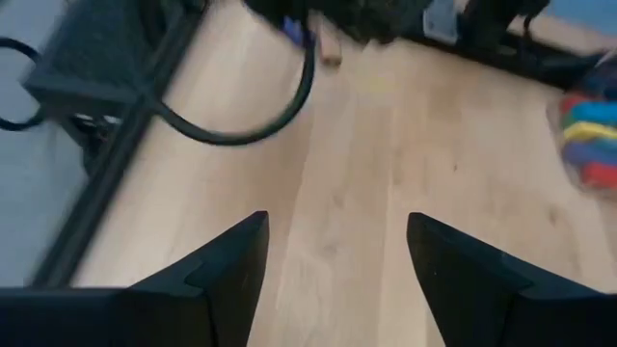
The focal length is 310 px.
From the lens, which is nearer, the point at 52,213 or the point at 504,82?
the point at 504,82

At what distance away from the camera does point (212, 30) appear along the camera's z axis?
37.7 cm

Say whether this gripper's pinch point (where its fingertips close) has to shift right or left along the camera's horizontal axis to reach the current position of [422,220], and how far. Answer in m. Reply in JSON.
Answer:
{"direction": "right", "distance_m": 0.025}

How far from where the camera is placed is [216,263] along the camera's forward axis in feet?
0.23

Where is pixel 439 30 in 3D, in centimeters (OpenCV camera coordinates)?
(17.9, -20.5, 43.3)

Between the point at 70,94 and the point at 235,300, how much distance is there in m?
0.73

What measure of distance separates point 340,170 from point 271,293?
0.14m

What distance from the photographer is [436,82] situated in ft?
1.39

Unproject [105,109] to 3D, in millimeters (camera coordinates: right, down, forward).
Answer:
(-428, -140, 644)

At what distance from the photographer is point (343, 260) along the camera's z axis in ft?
0.97

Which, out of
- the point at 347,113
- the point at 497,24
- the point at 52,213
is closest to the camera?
the point at 347,113

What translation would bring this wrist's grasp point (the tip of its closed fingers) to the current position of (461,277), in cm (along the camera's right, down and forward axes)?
(2.6, 0.5, -3.4)

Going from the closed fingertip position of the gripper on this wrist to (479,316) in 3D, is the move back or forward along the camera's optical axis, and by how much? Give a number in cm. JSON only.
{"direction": "back", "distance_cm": 4.0}

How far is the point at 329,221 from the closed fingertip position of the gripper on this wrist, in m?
0.20

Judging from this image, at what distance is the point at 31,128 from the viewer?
1.11 meters

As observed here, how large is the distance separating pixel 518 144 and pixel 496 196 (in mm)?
95

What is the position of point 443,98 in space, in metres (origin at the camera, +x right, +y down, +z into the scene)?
(0.177, -0.104, 0.413)

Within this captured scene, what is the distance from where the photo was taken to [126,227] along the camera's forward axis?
26.6 centimetres

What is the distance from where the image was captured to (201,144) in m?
0.31

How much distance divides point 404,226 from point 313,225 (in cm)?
9.6

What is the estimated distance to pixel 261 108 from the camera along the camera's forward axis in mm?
346

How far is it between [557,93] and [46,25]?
1.80 meters

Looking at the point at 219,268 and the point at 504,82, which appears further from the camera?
the point at 504,82

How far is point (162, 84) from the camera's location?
1.069 ft

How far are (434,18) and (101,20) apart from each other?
0.70 metres

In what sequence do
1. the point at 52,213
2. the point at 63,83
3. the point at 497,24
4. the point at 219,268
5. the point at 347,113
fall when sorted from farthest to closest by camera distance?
the point at 52,213 → the point at 63,83 → the point at 497,24 → the point at 347,113 → the point at 219,268

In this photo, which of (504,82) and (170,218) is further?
(504,82)
